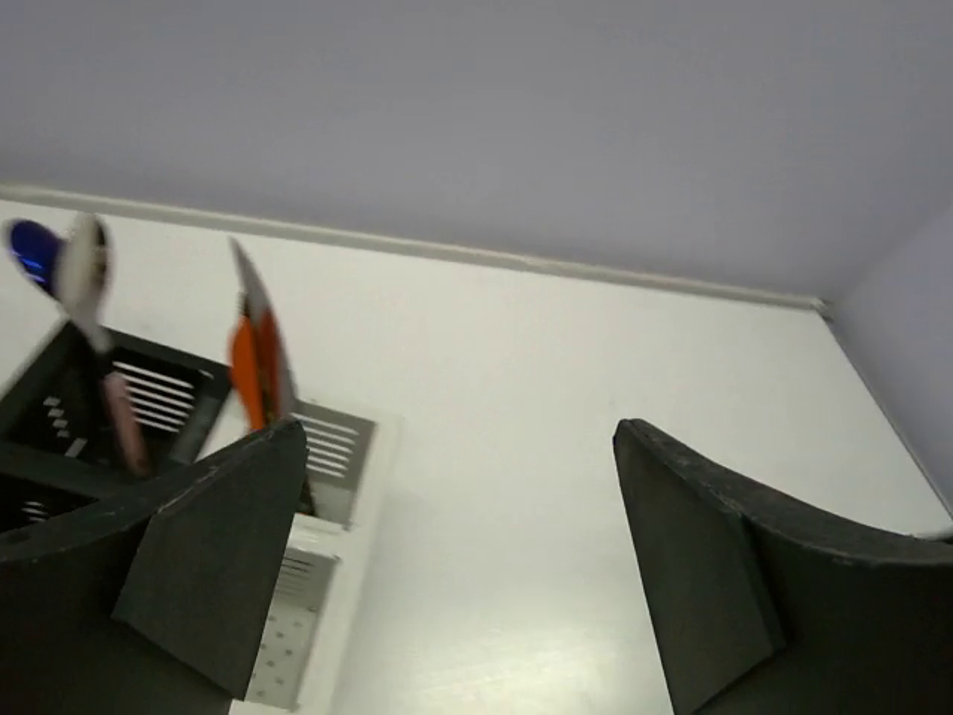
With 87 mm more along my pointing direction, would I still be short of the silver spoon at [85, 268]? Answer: Yes
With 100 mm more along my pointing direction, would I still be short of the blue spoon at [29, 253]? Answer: Yes
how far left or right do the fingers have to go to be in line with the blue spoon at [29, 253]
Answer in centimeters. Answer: About 23.5 cm to the left, I think.
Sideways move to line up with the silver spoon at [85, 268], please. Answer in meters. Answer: From here, 0.207 m to the left.
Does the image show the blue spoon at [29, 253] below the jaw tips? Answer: No.
